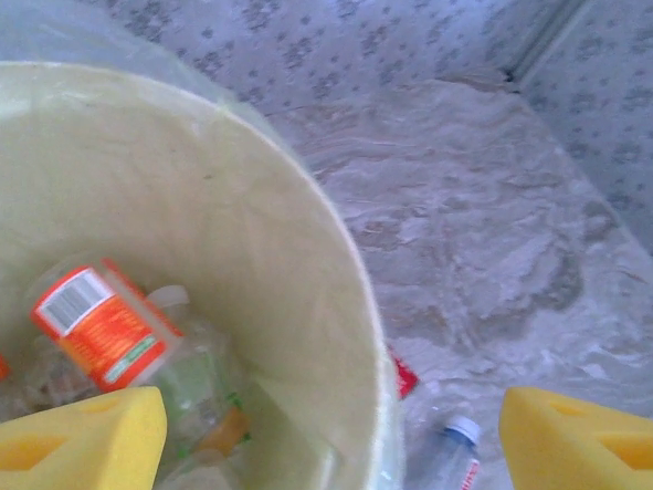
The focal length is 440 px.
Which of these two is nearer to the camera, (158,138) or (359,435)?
(359,435)

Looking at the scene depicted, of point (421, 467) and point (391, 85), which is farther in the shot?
point (391, 85)

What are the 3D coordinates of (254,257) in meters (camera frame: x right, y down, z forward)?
(-0.045, 0.008, 0.275)

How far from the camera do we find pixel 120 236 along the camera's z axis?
300 mm

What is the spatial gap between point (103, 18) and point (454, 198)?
0.47 meters

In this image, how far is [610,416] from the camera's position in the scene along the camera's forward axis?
2.88 inches

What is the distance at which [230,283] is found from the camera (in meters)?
0.33

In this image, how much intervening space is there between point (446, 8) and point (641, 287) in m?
0.49

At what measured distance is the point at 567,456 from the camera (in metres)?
0.07

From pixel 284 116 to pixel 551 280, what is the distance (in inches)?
17.20

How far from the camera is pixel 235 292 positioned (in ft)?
1.08

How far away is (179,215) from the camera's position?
27.9 cm

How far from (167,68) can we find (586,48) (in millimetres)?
765

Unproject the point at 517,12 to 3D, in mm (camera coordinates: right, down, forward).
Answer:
(304, -369, 686)

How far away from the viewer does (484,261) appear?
583 millimetres

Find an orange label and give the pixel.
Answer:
[106,324]

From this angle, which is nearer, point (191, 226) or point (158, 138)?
point (158, 138)

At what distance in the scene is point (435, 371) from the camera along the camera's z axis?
0.50 m
